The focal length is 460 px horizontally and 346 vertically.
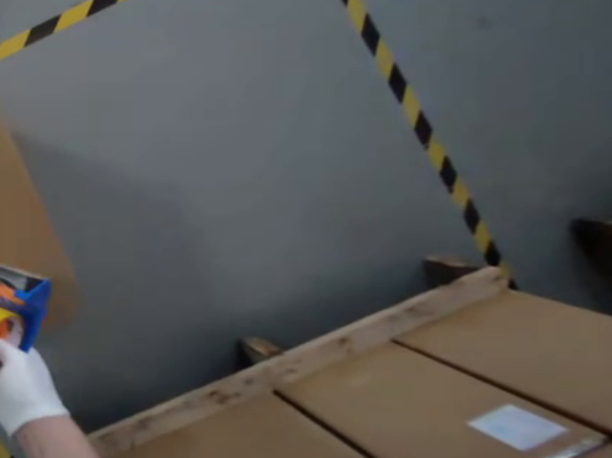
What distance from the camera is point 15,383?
437mm

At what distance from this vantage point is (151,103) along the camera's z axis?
1.122 meters

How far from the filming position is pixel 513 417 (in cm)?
154.1

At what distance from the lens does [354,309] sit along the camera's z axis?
1.866 meters

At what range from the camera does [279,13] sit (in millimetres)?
1252

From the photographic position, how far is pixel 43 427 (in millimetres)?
441

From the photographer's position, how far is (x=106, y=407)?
131.1cm

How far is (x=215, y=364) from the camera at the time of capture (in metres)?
1.547

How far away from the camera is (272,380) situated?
5.107ft

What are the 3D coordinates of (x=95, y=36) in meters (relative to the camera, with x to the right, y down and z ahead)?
(-0.290, -0.518, 0.972)

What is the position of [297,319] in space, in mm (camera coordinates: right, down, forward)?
(15, 337, 1710)
